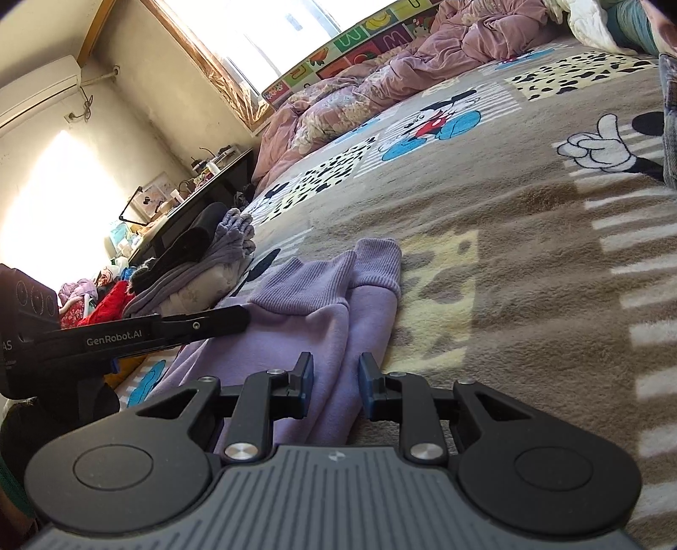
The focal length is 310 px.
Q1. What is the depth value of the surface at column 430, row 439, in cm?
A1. about 6.2 centimeters

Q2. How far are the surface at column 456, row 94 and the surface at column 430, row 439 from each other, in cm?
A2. about 79.8 centimeters

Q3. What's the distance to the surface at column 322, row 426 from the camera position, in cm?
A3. about 12.6 centimeters

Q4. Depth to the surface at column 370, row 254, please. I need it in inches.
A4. about 9.2 inches

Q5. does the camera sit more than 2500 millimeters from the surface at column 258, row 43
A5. no

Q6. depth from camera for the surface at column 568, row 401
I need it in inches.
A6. about 3.6 inches

